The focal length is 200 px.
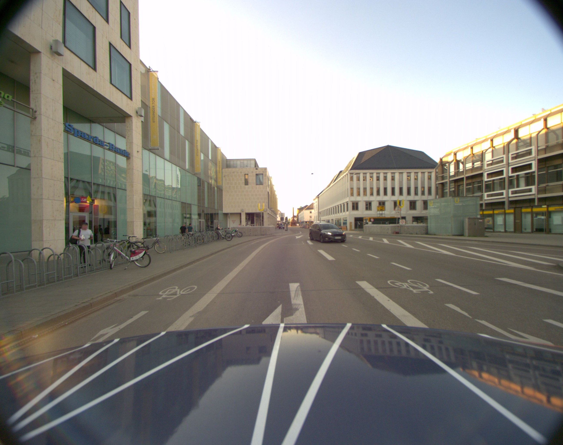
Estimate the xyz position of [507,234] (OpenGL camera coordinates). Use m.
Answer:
(25.33, -1.15, -22.31)

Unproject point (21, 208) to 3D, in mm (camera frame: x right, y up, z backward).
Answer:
(-13688, 829, -10349)

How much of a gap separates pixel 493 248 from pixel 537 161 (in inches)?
744

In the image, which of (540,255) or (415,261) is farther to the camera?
(540,255)

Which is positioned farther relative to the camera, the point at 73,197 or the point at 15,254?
the point at 73,197

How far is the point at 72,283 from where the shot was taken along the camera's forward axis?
584 cm

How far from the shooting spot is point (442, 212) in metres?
21.7

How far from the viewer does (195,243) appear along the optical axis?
1415cm

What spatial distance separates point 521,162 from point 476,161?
6263mm

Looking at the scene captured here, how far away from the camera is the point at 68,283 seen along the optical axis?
5.98 meters

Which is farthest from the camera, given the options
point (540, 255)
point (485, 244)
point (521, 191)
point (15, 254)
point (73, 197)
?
point (521, 191)

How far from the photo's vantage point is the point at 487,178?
2534 centimetres

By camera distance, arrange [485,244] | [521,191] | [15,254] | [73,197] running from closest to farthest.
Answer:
[15,254] < [73,197] < [485,244] < [521,191]

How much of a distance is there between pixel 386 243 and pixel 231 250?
10.5 m

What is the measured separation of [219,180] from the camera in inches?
1576

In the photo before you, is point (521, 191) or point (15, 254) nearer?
point (15, 254)

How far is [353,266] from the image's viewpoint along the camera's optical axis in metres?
7.08

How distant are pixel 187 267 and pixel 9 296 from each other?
13.2 ft

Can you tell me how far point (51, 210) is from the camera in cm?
889

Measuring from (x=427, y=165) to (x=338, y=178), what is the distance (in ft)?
65.6

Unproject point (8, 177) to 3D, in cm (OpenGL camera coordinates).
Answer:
(-1374, 237, -992)

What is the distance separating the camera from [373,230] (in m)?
28.9

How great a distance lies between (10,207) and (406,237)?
28.0 m
